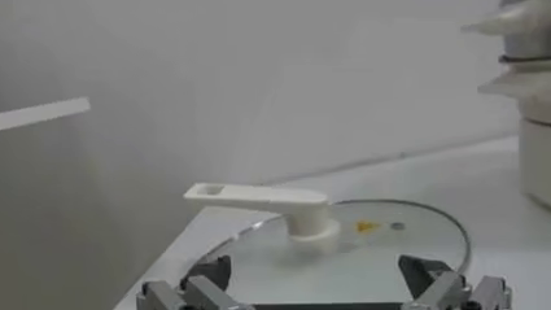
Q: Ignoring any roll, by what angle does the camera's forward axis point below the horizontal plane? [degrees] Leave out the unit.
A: 11
